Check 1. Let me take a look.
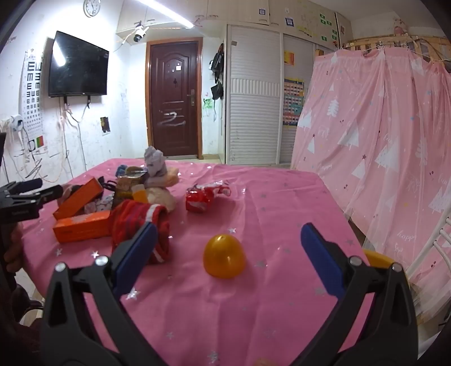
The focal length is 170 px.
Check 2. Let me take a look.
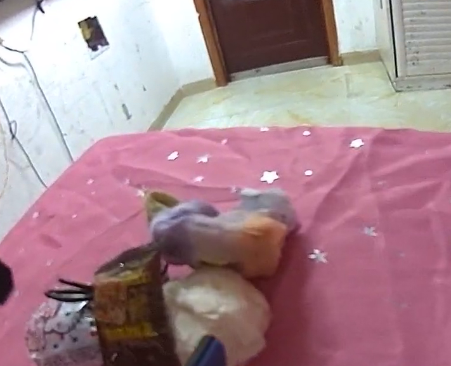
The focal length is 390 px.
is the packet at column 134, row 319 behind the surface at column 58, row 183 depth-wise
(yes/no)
No
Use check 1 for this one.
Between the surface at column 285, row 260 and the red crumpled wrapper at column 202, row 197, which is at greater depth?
Farther: the red crumpled wrapper at column 202, row 197
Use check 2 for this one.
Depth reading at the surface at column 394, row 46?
About 188.8 cm from the camera.
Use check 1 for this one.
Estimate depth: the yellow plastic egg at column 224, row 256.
That's 13.4 cm.
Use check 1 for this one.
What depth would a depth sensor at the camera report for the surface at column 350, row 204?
Roughly 101.2 cm.
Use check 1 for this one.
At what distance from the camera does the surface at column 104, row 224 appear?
Maybe 15.9 cm.
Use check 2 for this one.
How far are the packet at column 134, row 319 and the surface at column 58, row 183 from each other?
Just about 31.5 cm.
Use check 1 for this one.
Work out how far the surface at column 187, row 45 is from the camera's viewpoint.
212.1 cm or so.
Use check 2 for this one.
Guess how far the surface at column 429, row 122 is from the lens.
Around 167.0 cm.
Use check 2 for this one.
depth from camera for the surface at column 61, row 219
35.6 cm or so.
